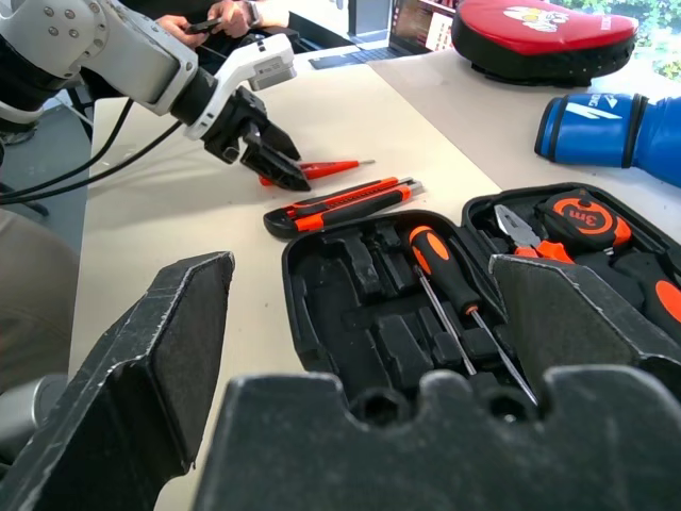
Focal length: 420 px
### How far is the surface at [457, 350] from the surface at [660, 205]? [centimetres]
It's about 27.5cm.

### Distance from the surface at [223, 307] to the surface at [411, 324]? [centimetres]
It comes to 19.5cm.

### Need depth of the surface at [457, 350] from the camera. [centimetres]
Estimated at 24.7cm.

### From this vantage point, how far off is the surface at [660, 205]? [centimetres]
Somewhere near 37.6cm.

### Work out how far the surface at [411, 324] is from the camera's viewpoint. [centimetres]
Close to 27.2cm.

